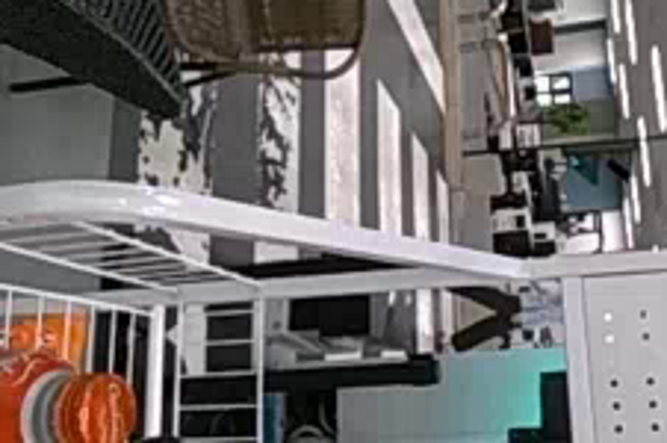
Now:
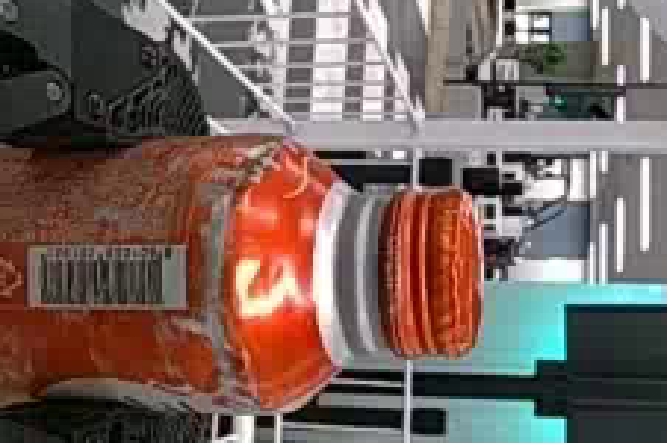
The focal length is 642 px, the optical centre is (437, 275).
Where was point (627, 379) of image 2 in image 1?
hidden
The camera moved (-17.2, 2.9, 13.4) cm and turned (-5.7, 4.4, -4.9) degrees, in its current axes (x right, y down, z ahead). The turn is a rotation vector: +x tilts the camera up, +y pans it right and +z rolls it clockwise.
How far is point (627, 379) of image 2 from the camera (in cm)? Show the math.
Same point in image 1: hidden, so can't triangulate
Depth by eye ≈ 123.3 cm
